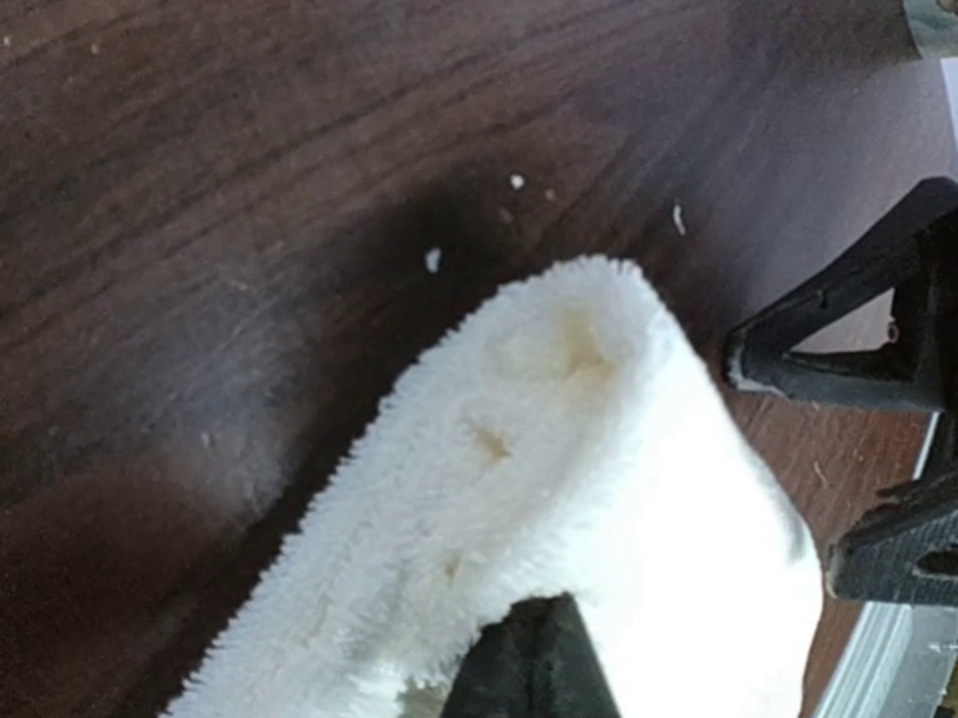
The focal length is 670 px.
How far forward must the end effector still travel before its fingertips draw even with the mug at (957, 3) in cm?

27.4 cm from the fingertips.

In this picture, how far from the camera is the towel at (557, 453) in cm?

Roughly 7.8 cm.

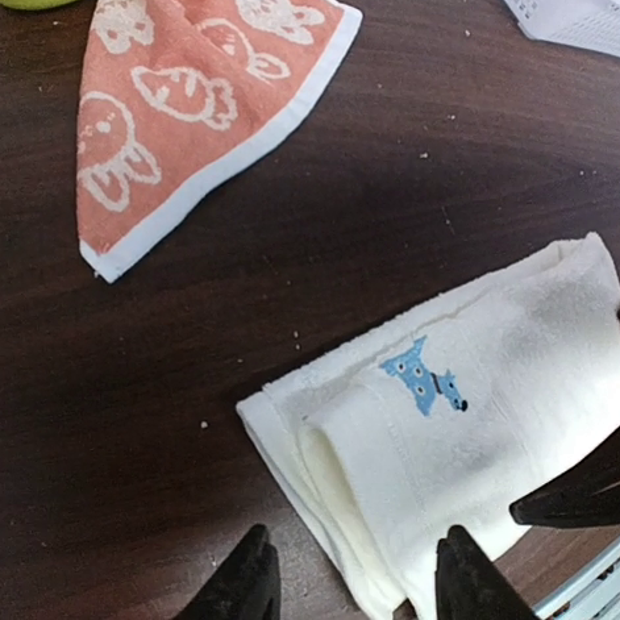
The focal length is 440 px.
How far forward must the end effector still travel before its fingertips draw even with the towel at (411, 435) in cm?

8.9 cm from the fingertips.

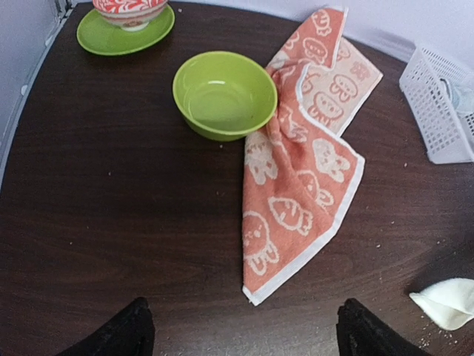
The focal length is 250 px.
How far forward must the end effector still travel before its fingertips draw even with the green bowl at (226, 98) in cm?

24.3 cm from the fingertips.

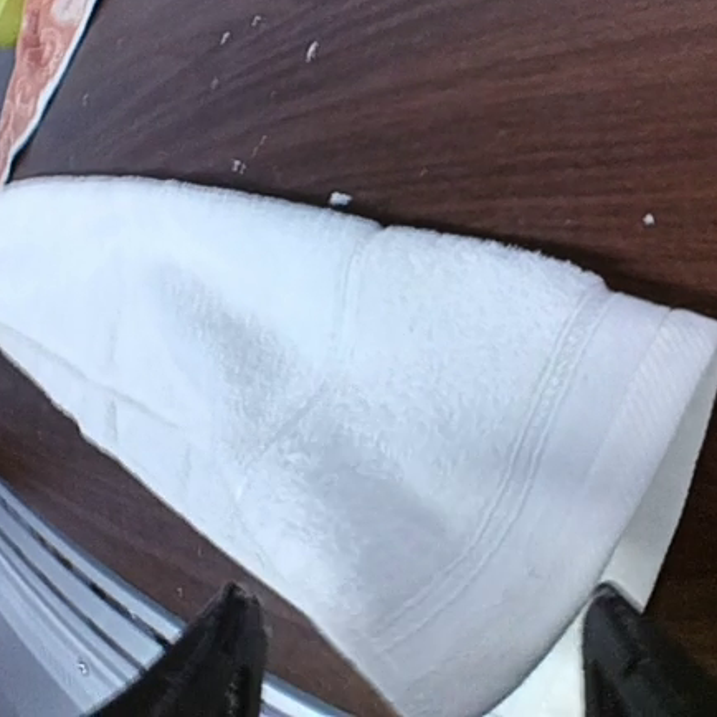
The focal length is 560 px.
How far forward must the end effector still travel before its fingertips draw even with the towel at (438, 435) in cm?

5.1 cm from the fingertips.

